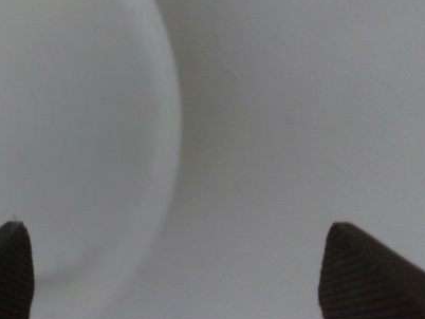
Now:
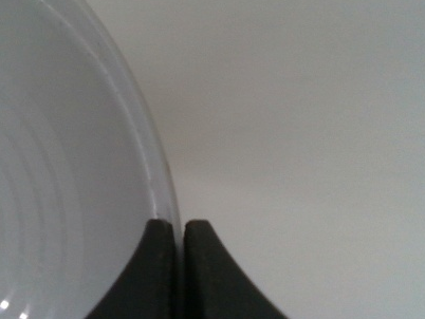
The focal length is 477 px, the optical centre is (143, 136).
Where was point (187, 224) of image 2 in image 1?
on the gripper
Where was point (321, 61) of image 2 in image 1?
out of view
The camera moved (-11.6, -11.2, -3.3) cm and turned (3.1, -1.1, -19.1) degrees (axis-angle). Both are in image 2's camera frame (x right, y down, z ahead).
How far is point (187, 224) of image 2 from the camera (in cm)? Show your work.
Match in image 1: it moves with the camera, so can't triangulate
Estimated depth: about 11.7 cm
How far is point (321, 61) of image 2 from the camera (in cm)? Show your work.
Match in image 1: out of view, so can't triangulate
Estimated depth: about 22.7 cm
